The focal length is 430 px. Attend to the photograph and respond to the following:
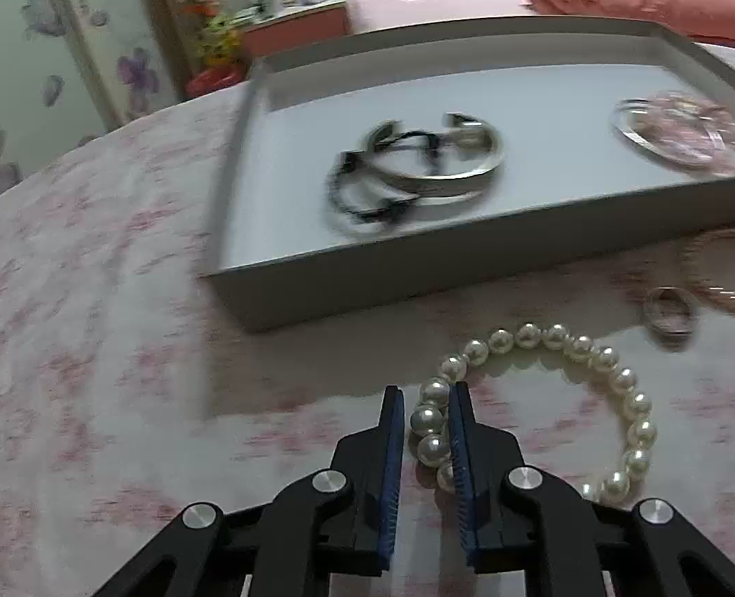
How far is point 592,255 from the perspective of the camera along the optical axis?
14.5cm

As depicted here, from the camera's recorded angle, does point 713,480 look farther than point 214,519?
Yes

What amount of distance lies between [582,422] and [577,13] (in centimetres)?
129.8

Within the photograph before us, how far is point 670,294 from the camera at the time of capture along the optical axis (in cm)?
13.0

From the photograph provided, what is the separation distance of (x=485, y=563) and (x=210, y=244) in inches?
5.10

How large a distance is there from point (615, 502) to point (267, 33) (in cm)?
193.9

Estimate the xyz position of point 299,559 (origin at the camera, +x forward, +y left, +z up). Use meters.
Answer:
(0.059, 0.012, -0.042)

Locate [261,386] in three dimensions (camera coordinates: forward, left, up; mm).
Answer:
(143, 37, -30)

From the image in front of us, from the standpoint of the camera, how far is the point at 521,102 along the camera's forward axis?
0.22m

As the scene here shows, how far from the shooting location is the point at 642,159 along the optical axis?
17.6 centimetres

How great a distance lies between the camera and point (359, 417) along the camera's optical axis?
13.0 centimetres

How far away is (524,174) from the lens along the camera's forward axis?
182 millimetres

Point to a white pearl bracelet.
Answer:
(566, 389)

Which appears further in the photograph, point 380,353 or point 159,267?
point 159,267

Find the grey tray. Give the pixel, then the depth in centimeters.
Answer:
[317, 292], 14.1 centimeters

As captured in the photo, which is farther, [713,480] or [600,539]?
[713,480]

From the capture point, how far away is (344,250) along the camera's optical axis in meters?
0.13

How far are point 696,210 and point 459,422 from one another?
0.13 m

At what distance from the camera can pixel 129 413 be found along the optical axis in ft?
0.48
